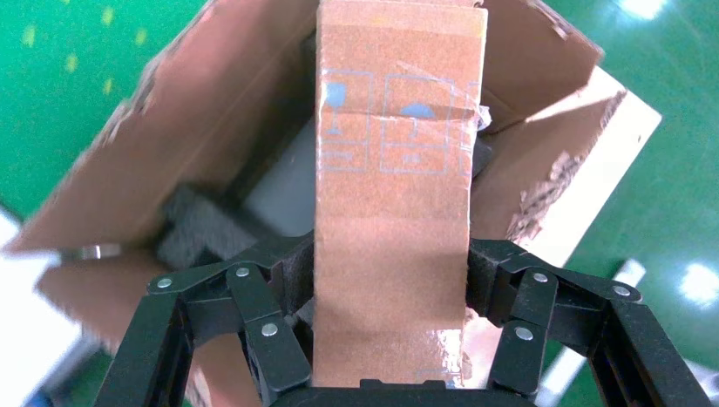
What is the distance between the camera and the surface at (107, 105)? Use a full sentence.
Along the camera's viewing axis, the surface at (107, 105) is 44.0cm out.
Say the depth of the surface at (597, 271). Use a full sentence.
Measured from the camera, the surface at (597, 271) is 47.4cm away.
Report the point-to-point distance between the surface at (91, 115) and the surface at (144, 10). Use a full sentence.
The surface at (144, 10) lies at a distance from the surface at (91, 115) of about 13.6cm.
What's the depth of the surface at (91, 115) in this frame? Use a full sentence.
Looking through the camera, the surface at (91, 115) is about 43.8cm away.
